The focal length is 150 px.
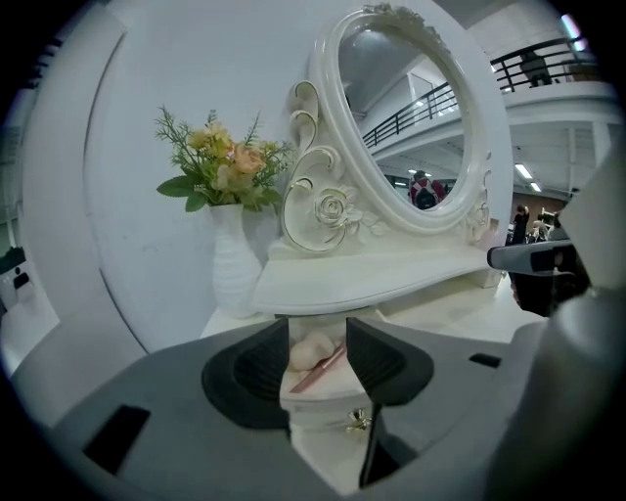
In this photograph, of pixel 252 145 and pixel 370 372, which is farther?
pixel 252 145

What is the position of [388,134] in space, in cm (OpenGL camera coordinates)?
(234.6, 357.8, -366.2)

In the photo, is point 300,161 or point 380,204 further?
point 380,204

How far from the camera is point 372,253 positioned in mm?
302

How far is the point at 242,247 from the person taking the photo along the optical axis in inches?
9.07

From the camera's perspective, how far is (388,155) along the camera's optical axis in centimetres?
387.8

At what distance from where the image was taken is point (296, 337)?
183mm

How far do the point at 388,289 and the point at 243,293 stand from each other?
223mm

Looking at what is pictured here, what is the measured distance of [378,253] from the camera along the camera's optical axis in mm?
304

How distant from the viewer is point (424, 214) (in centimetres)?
28.2

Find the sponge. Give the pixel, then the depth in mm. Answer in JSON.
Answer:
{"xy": [313, 349], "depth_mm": 158}

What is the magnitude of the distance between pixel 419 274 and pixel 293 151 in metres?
0.298

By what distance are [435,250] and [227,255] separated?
18.32 inches

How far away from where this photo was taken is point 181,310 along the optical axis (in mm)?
329

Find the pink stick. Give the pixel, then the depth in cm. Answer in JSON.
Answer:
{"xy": [320, 371], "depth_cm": 15.4}

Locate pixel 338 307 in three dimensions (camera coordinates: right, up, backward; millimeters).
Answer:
(29, -70, -165)

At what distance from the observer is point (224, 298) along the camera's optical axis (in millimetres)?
223

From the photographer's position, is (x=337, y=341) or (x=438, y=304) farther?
(x=438, y=304)

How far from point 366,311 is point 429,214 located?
10.76 inches
